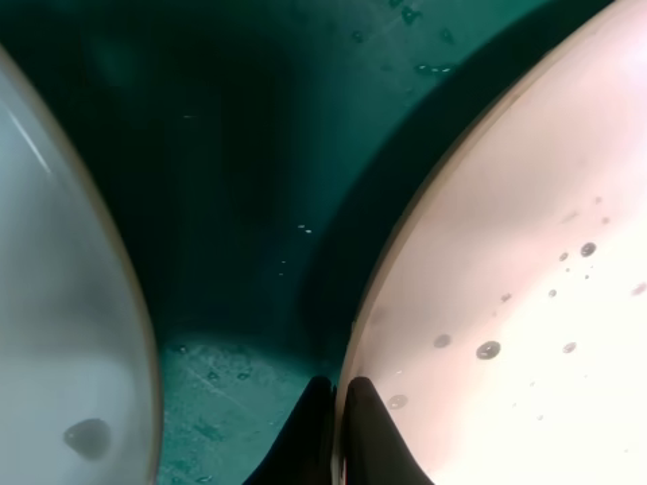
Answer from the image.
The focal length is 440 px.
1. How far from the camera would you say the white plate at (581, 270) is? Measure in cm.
9.3 centimetres
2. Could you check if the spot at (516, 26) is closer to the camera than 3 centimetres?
Nope
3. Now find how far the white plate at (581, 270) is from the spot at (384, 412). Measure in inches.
2.1 inches
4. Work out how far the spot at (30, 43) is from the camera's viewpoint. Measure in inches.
2.6 inches
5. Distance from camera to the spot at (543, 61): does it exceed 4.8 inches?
Nope
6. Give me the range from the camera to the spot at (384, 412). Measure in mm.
75 millimetres
